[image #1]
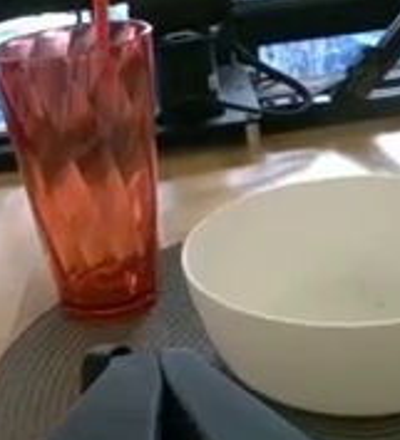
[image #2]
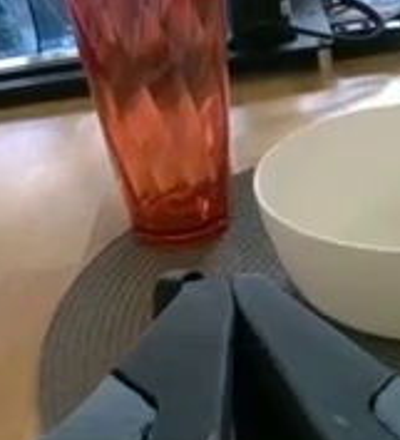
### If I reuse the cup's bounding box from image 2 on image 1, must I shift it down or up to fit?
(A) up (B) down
B

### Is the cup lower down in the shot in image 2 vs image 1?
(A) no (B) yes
A

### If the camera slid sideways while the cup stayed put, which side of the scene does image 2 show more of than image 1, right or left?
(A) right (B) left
B

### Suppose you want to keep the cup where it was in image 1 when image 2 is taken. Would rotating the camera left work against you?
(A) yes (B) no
A

